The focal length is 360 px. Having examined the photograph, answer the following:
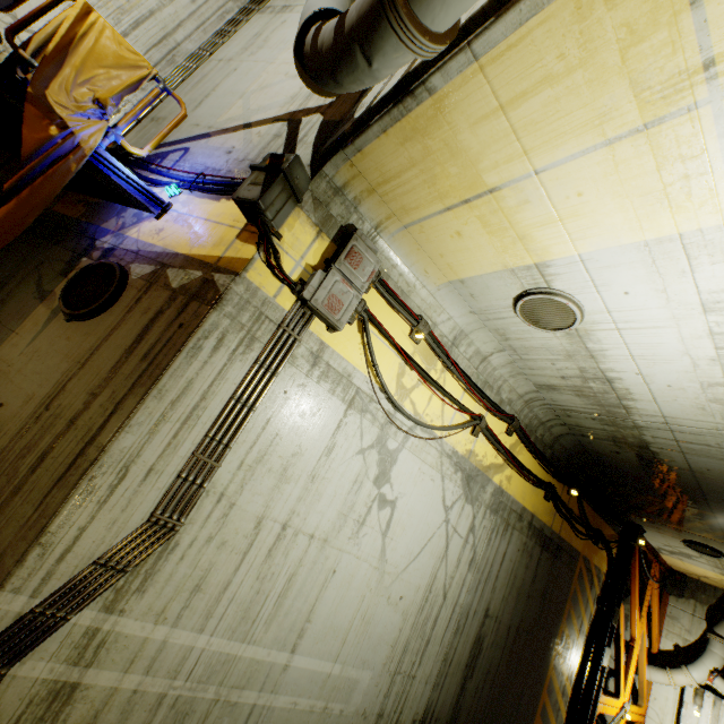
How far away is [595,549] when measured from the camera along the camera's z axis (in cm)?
926

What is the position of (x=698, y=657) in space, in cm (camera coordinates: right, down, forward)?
(1060, 931, 1140)

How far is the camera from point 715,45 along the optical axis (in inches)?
84.4

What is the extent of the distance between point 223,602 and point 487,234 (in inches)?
196

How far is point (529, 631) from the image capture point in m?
7.47

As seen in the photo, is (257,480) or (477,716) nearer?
(257,480)

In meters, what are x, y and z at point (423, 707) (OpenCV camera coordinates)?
(0.96, 5.41, 5.66)

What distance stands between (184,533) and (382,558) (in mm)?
2770

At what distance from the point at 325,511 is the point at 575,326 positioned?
396cm

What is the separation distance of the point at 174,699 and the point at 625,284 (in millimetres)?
6253

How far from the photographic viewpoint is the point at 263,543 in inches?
161

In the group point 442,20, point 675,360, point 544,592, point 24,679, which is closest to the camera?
point 442,20

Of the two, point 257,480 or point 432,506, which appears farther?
point 432,506

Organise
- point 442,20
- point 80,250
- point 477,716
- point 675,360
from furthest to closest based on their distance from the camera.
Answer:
point 477,716, point 80,250, point 675,360, point 442,20

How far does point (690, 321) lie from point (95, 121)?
7.11m

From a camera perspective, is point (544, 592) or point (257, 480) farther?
point (544, 592)

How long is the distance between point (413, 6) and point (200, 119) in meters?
4.75

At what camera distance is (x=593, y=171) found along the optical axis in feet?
10.0

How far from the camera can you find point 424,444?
18.3 ft

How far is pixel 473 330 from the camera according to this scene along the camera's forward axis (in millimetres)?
5898

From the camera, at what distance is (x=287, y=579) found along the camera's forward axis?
168 inches

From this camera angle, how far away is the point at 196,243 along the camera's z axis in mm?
4281

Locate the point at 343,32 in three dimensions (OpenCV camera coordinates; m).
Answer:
(-0.14, -2.42, 2.65)
